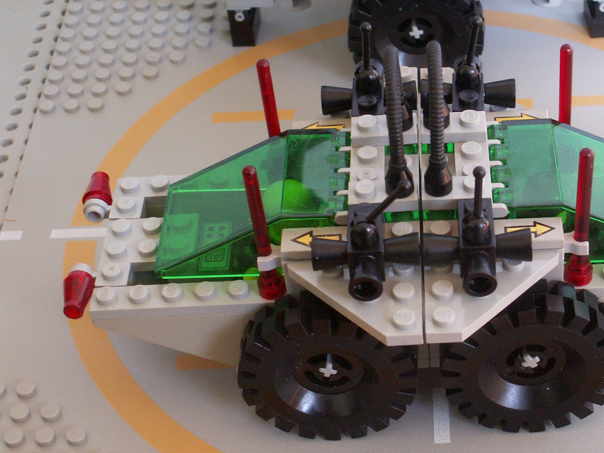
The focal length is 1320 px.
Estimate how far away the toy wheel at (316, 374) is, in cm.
31.7
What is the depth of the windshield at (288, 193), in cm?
32.4
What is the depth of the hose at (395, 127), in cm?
30.7
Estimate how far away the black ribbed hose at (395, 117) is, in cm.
30.7
